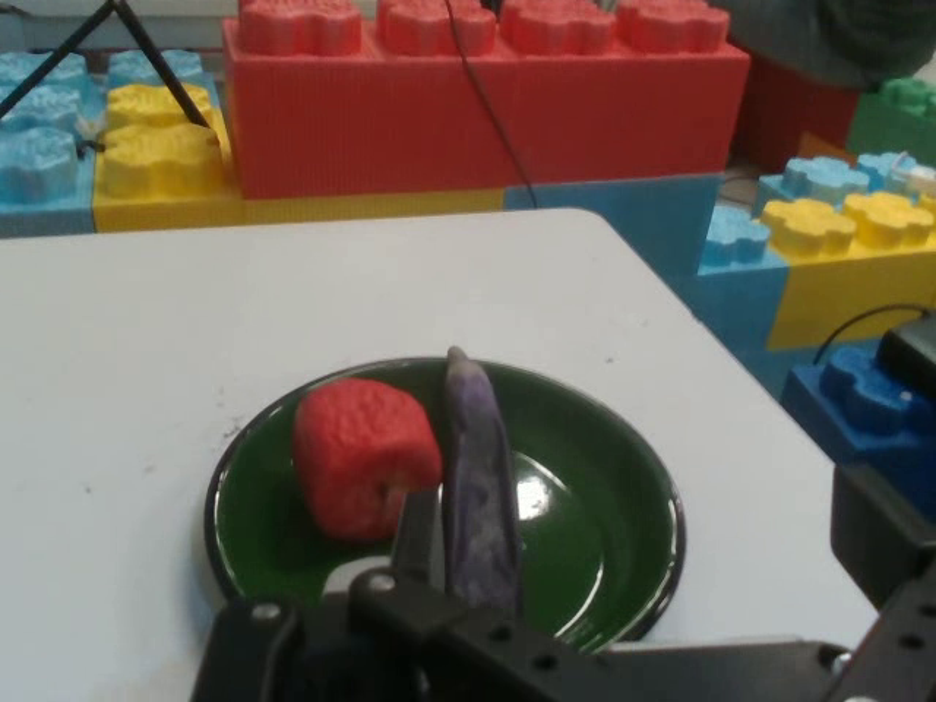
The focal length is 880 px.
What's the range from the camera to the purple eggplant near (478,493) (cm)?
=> 41.1 cm
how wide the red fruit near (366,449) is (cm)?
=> 6.5 cm
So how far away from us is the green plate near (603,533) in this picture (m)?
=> 0.439 m
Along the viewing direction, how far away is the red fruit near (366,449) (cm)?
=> 39.5 cm
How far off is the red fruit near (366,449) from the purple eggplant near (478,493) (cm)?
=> 5.8 cm
